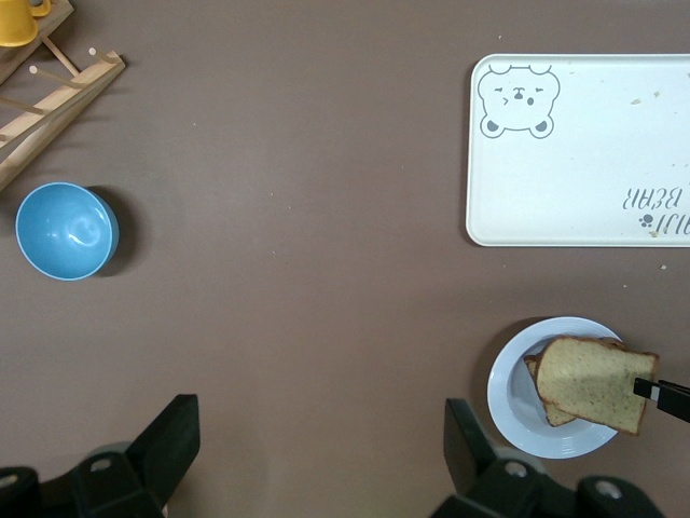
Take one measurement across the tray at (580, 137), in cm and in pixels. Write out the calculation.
Real size ≈ 26.8 cm
Edge pixels: (578, 55), (578, 245)
Size in the image = 245 − 55 = 190 px
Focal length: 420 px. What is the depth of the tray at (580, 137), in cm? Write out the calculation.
Depth = focal length × real size / size in the image = 420 × 26.8 / 190 = 59.2 cm
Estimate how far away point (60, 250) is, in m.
0.61
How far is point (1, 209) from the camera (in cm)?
62.1
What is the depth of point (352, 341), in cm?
64.0
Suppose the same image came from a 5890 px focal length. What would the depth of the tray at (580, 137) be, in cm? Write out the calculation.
Depth = focal length × real size / size in the image = 5890 × 26.8 / 190 = 830.8 cm
